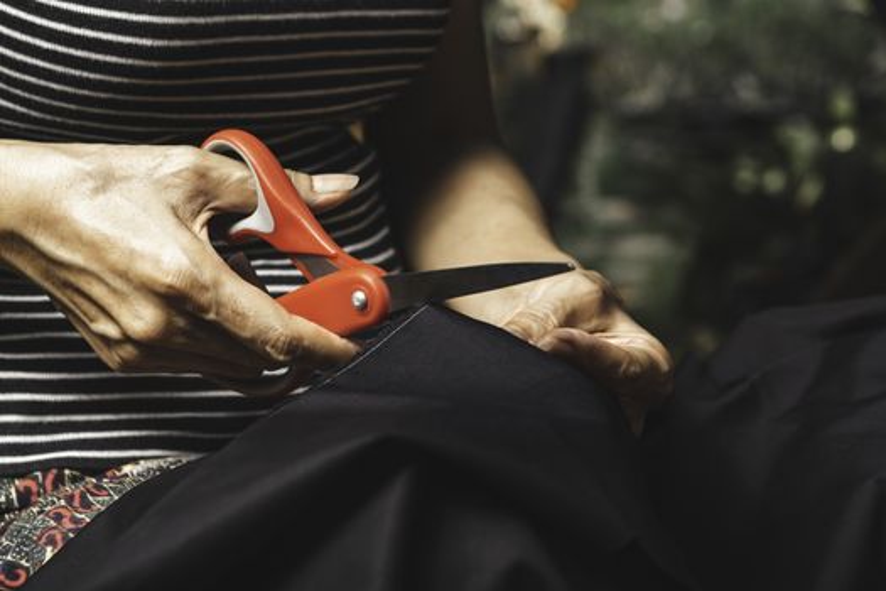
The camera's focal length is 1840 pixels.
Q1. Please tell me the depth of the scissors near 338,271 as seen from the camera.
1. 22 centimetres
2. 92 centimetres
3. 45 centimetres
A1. 2.

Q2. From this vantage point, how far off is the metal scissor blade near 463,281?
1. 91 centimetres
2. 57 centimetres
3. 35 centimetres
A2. 1.

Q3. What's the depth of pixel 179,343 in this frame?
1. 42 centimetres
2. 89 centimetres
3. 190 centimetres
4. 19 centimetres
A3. 2.

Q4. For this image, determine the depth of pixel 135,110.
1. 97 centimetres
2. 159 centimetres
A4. 1.

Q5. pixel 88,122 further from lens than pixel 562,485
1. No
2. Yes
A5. 2.

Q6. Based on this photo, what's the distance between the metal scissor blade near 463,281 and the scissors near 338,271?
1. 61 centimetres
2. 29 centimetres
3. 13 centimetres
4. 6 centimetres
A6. 4.

